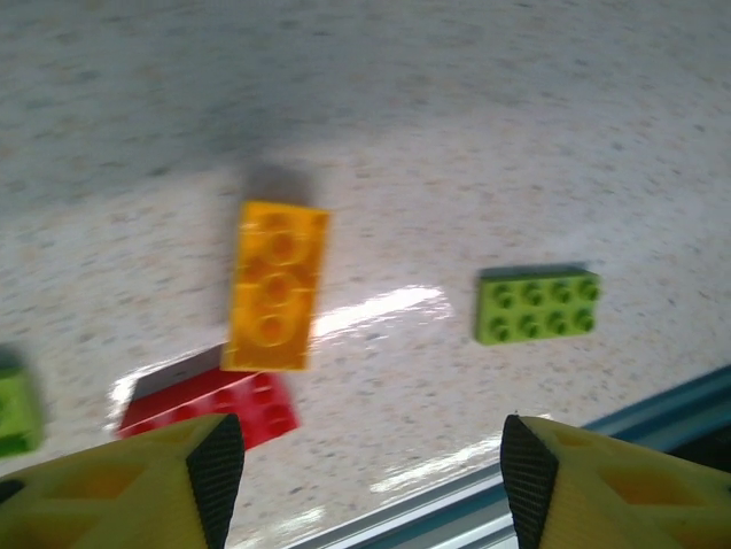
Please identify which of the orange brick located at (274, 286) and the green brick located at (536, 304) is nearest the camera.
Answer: orange brick
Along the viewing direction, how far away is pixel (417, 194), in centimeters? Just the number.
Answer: 19.2
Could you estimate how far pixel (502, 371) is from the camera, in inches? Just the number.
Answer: 9.1
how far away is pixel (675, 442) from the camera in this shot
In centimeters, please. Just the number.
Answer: 28.6
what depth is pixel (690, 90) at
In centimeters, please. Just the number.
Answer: 21.5
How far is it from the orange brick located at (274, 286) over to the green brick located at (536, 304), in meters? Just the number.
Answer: 0.123
